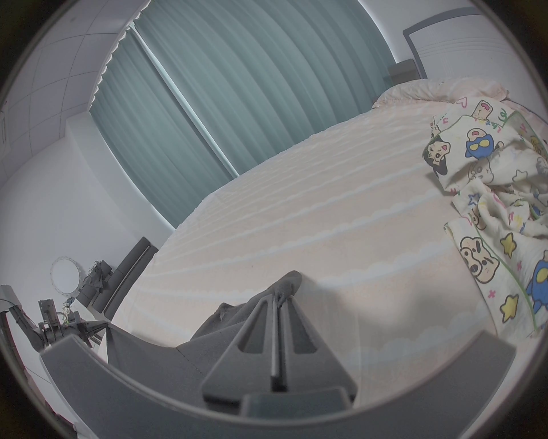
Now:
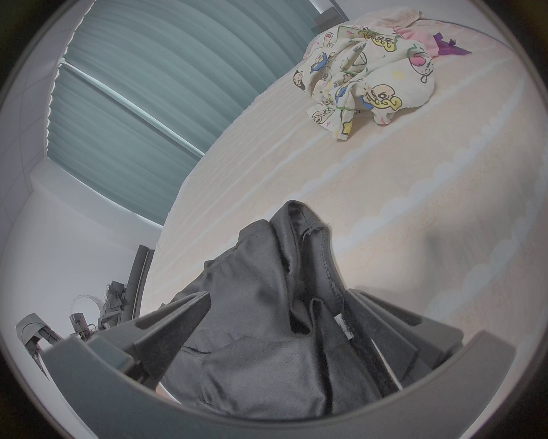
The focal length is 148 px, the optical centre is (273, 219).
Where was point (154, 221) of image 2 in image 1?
[167, 220]
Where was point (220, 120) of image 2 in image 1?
[265, 145]
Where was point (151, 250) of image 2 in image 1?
[153, 248]
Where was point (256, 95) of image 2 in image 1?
[309, 131]
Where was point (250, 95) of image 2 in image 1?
[304, 130]
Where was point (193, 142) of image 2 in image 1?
[231, 158]
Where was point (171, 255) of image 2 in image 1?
[157, 303]
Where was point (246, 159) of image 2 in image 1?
[306, 251]
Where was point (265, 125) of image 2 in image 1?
[342, 191]
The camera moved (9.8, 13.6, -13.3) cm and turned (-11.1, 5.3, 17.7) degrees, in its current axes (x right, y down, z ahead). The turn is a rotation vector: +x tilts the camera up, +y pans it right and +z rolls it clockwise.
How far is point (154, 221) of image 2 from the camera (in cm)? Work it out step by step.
Same point in image 1: (167, 220)
Lens distortion: too large to triangulate
Estimated depth ≈ 210.1 cm
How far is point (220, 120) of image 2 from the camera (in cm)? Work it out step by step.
Same point in image 1: (265, 145)
Lens distortion: too large to triangulate
Estimated depth ≈ 121.5 cm
